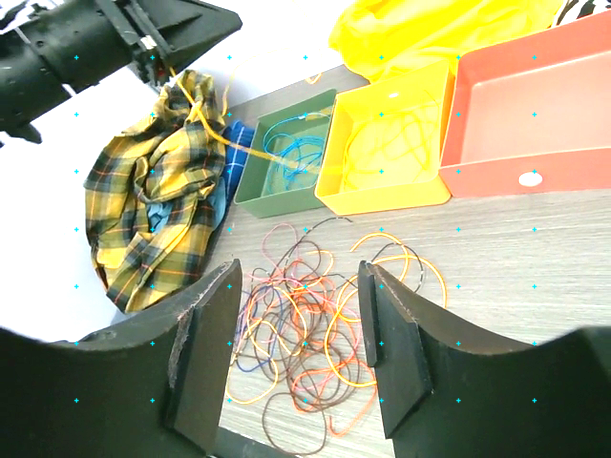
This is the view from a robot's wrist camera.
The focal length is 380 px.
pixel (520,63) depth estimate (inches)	19.4
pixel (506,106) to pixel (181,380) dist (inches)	21.4
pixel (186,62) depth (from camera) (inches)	13.0
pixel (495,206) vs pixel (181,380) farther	pixel (495,206)
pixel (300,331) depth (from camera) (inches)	20.4
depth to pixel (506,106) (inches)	19.5
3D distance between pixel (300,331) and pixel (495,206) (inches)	11.8
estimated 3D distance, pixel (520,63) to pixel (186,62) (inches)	16.9
